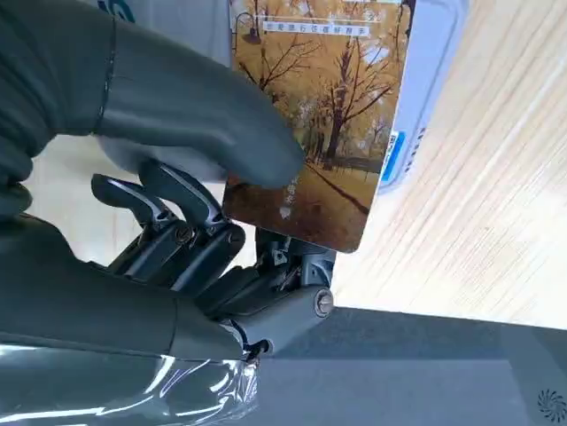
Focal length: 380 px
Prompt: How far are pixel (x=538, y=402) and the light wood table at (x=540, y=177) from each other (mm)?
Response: 1261 millimetres

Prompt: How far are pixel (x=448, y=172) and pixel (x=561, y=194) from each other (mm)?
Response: 94 millimetres

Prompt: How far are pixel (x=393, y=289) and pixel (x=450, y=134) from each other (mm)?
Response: 124 millimetres

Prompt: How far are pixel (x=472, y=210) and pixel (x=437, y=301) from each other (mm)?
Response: 88 millimetres

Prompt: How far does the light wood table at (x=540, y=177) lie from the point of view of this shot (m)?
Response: 0.239 metres

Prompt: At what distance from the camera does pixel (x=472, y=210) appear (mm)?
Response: 247 millimetres

